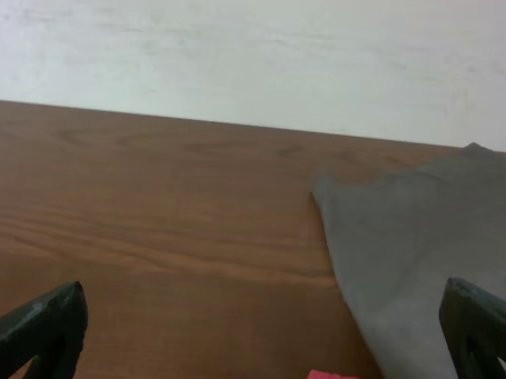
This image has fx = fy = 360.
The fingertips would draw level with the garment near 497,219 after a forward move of 26.8 centimetres.
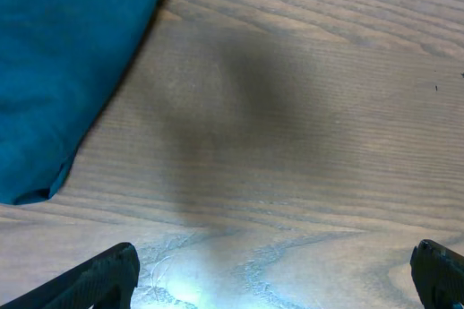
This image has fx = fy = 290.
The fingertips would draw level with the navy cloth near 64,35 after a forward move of 14.7 centimetres.
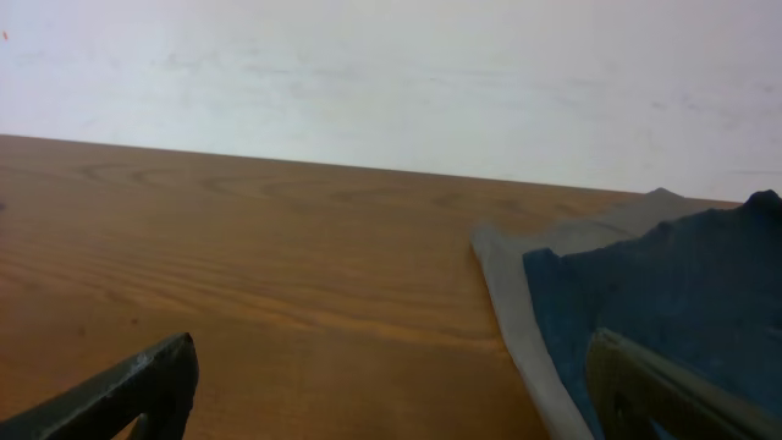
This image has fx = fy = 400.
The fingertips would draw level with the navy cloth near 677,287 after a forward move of 21.9 centimetres.
